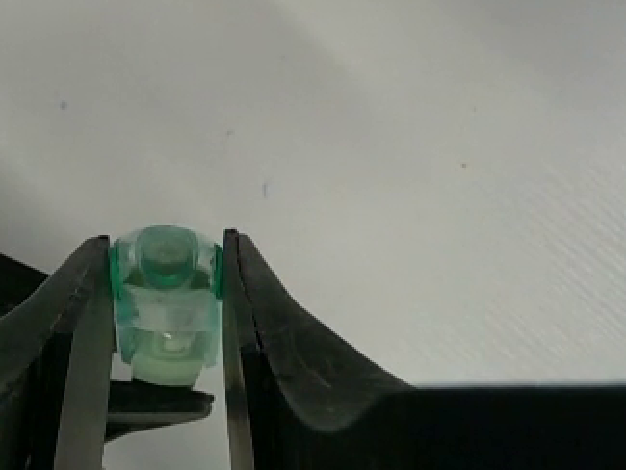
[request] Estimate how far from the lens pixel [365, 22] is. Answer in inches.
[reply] 14.9 inches
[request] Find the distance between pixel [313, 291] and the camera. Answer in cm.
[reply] 39.5 centimeters
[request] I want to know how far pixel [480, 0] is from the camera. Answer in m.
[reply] 0.365 meters
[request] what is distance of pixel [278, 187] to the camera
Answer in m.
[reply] 0.397 meters
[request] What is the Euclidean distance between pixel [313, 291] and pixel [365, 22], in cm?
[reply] 13.8 centimeters
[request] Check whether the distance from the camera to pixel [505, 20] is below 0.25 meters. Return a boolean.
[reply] false
